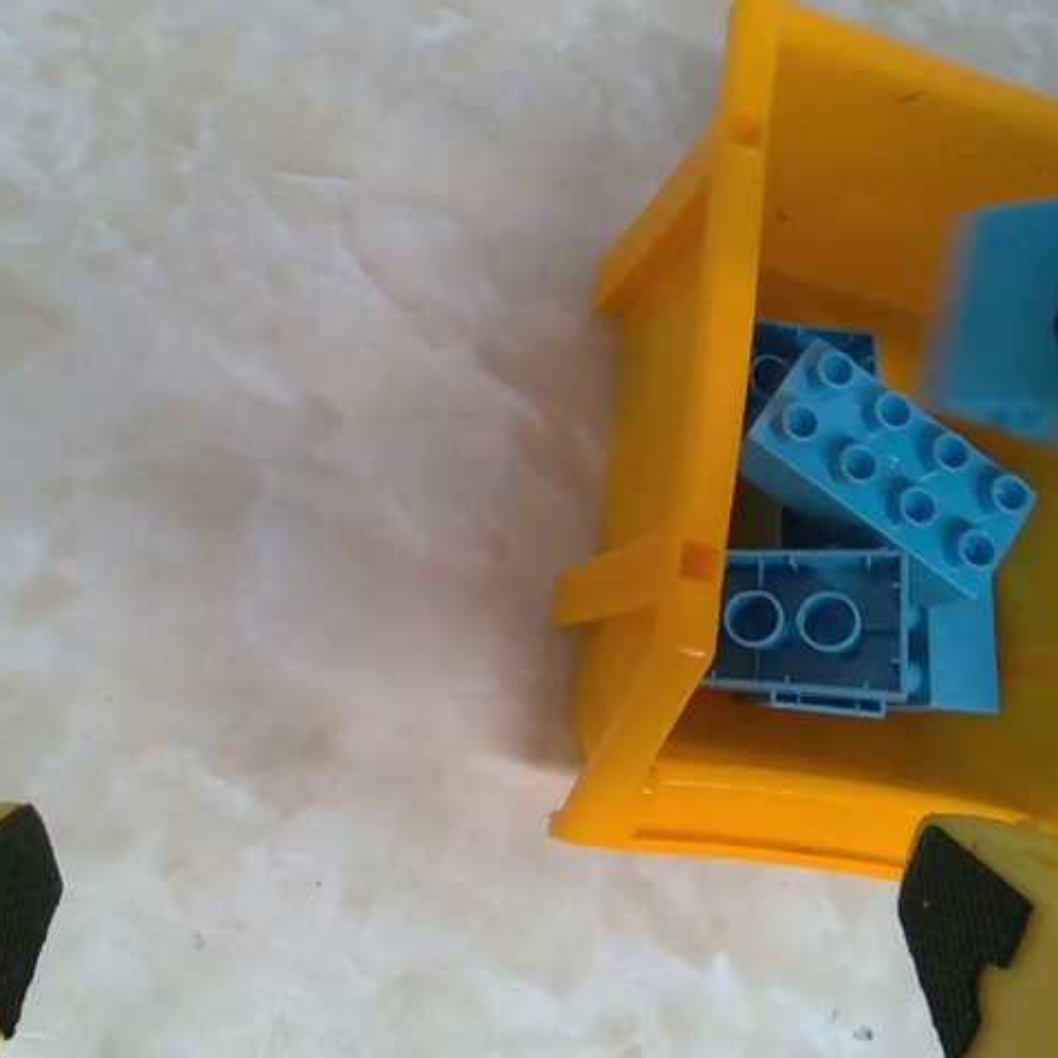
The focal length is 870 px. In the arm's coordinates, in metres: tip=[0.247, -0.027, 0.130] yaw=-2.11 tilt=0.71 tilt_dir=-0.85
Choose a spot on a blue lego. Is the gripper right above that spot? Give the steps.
Blue lego: pixel (843, 450)
Going straight down, the gripper lands at: (345, 782)
Offset right in the image ≈ 0.106 m
Offset up in the image ≈ 0.075 m
Image right, in the arm's axes = (cos(yaw), sin(yaw)) = (cos(-2.11), sin(-2.11)) = (-0.513, -0.858)
Image up, in the arm's axes = (-sin(yaw), cos(yaw)) = (0.858, -0.513)
Move = offset right × image right + offset up × image up = 0.106 × (-0.513, -0.858) + 0.075 × (0.858, -0.513) = (0.010, -0.129) m
Target = tip + move = (0.247, -0.027) + (0.010, -0.129) = (0.257, -0.156) m
Distance to move = √(0.010² + (-0.129)²) = 0.129 m
Lined up (within 0.02 m)? 0.129 ≥ 0.02, so no
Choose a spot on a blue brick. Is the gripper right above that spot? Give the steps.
Blue brick: pixel (814, 618)
Going straight down, the gripper lands at: (345, 782)
Offset right in the image ≈ 0.105 m
Offset up in the image ≈ 0.038 m
Image right, in the arm's axes = (cos(yaw), sin(yaw)) = (cos(-2.11), sin(-2.11)) = (-0.513, -0.858)
Image up, in the arm's axes = (-sin(yaw), cos(yaw)) = (0.858, -0.513)
Move = offset right × image right + offset up × image up = 0.105 × (-0.513, -0.858) + 0.038 × (0.858, -0.513) = (-0.021, -0.110) m
Target = tip + move = (0.247, -0.027) + (-0.021, -0.110) = (0.226, -0.137) m
Distance to move = √((-0.021)² + (-0.110)²) = 0.112 m
Lined up (within 0.02 m)? 0.112 ≥ 0.02, so no
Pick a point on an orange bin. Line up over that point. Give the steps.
Orange bin: pixel (814, 203)
Going straight down, the gripper lands at: (345, 782)
Offset right in the image ≈ 0.114 m
Offset up in the image ≈ 0.147 m
Image right, in the arm's axes = (cos(yaw), sin(yaw)) = (cos(-2.11), sin(-2.11)) = (-0.513, -0.858)
Image up, in the arm's axes = (-sin(yaw), cos(yaw)) = (0.858, -0.513)
Move = offset right × image right + offset up × image up = 0.114 × (-0.513, -0.858) + 0.147 × (0.858, -0.513) = (0.068, -0.173) m
Target = tip + move = (0.247, -0.027) + (0.068, -0.173) = (0.315, -0.200) m
Distance to move = √(0.068² + (-0.173)²) = 0.186 m
Lined up before the move (within 0.02 m)? 0.186 ≥ 0.02, so no
